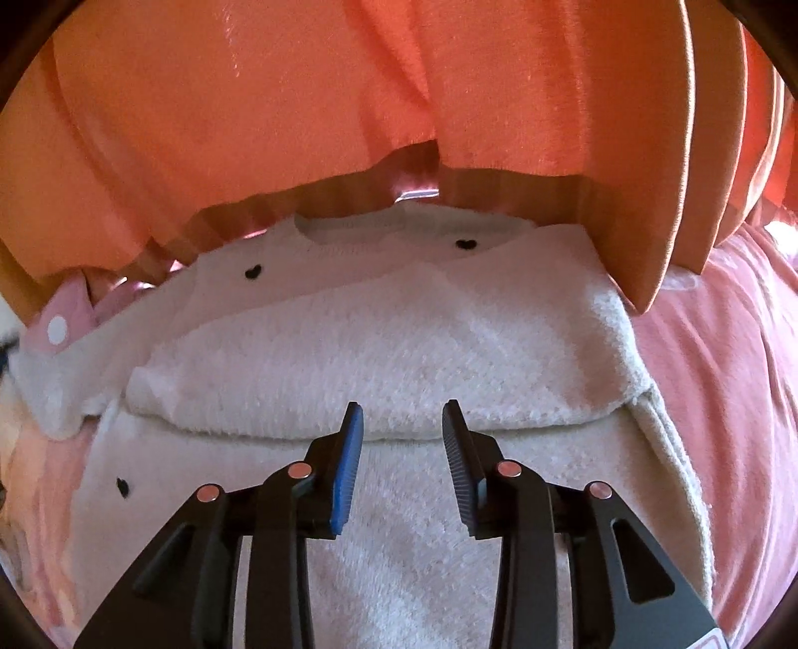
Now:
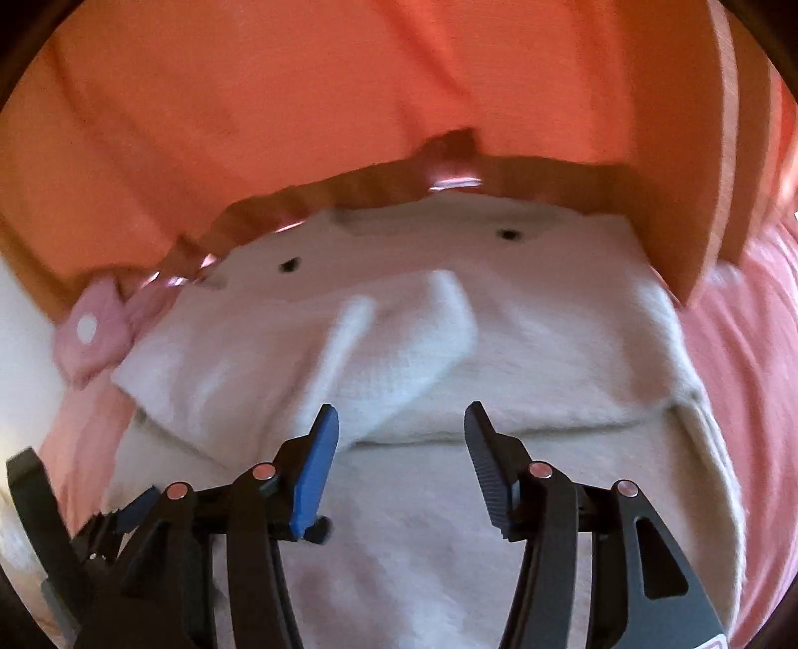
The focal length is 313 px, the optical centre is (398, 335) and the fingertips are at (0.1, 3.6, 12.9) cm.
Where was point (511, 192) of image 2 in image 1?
[471, 204]
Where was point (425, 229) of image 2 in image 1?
[386, 238]
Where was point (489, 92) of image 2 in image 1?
[454, 102]
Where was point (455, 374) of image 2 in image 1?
[409, 376]
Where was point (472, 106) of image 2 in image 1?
[436, 116]
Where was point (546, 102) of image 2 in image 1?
[510, 114]
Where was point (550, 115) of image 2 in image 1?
[513, 126]
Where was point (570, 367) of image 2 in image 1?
[523, 371]
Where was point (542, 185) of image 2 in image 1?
[501, 196]
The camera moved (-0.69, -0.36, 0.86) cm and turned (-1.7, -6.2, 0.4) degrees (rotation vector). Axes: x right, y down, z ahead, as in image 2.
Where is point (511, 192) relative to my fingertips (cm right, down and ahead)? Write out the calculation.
In image 1: (471, 204)
Lens distortion: too large to triangulate
Depth by eye: about 27.5 cm
Right of the camera: about 11.3 cm
Down from the camera: about -14.2 cm
From the fingertips = (right, down, depth) - fingertips = (11.3, -14.2, 27.5) - (0.1, 3.6, 12.9) = (11.2, -17.8, 14.6) cm
Would closing now pinch that exact spot? no
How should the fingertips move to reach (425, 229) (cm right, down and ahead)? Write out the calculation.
In image 1: (386, 238)
Lens distortion: small
With the camera's turn undone = (386, 238) rotated by (1.7, 6.2, -0.4) degrees = (419, 228)
Parallax in x = 419 - 425 = -6 px, too small to triangulate
Depth by eye: about 31.7 cm
Right of the camera: about 2.8 cm
Down from the camera: about -11.2 cm
From the fingertips = (right, down, depth) - fingertips = (2.8, -11.2, 31.7) - (0.1, 3.6, 12.9) = (2.7, -14.8, 18.8) cm
Would closing now pinch that exact spot? no
